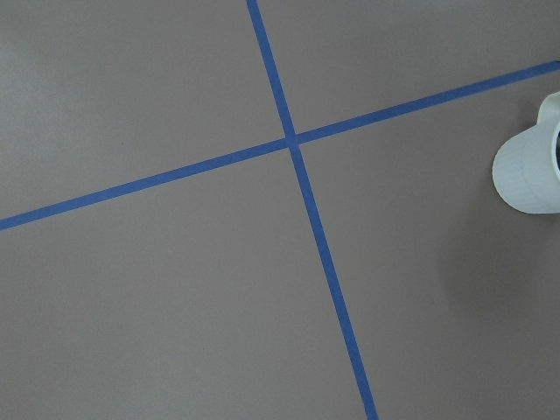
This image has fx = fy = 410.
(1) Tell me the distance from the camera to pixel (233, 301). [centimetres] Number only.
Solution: 38.5
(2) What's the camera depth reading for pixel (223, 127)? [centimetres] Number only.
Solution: 39.5
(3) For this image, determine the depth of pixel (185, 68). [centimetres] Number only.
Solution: 39.9
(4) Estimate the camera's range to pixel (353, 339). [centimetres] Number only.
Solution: 38.0
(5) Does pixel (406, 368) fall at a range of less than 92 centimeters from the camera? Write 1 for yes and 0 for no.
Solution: 1
